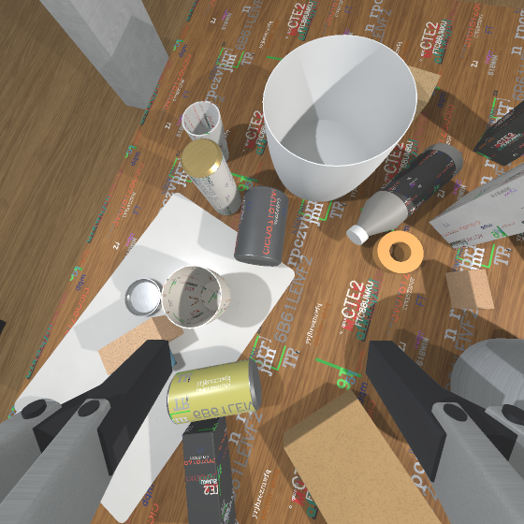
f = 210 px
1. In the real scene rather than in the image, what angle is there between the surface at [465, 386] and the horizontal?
About 82°
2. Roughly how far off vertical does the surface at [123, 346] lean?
About 90°
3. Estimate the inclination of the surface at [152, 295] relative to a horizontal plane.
About 0°
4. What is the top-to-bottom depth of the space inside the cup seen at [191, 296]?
About 3.7 inches
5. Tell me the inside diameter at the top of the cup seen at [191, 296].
About 3.0 inches
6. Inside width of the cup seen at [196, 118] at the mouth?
About 2.2 inches
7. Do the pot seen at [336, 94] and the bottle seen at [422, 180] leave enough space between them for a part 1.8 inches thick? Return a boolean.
False
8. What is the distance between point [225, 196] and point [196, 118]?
About 5.8 inches
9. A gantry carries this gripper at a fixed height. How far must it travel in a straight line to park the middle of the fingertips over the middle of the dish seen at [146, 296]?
About 9.3 inches
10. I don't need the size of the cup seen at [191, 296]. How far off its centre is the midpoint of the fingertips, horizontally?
About 4.4 inches
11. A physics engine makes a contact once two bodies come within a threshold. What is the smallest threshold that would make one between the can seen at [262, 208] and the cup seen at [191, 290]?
About 1.3 inches
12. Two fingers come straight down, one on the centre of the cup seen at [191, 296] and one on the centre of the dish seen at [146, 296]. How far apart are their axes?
About 5.0 inches
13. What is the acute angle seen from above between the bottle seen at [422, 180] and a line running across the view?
About 41°
